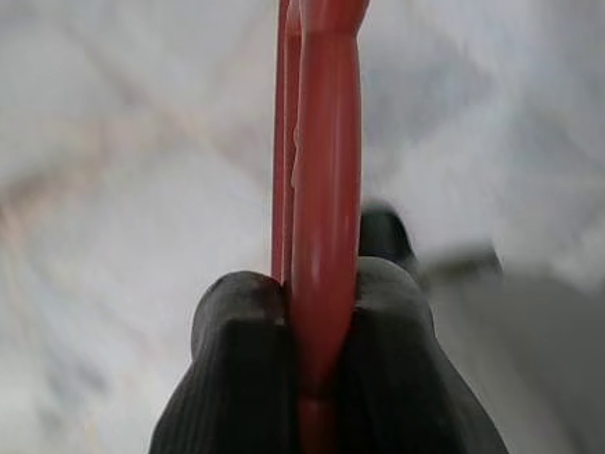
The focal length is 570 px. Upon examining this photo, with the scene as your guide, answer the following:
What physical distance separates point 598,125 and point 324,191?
2.073 feet

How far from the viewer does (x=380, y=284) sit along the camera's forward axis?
0.256ft

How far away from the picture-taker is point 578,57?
0.62 meters

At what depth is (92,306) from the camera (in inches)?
24.89

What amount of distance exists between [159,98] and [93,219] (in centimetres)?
15.7

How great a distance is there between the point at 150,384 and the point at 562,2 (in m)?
0.61

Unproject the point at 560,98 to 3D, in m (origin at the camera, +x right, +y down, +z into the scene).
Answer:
(0.271, -0.134, 0.616)

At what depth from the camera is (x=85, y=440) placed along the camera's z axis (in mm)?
641

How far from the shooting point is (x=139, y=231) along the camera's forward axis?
0.63 meters

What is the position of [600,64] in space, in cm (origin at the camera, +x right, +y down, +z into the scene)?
(31.1, -17.0, 61.5)

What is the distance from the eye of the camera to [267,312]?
0.231 ft

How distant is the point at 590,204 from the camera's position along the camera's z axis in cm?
61.5

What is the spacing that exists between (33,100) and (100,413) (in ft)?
1.23

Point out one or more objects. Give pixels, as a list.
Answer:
- red hanger [324, 136]

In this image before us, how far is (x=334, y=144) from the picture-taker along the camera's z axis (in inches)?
2.85
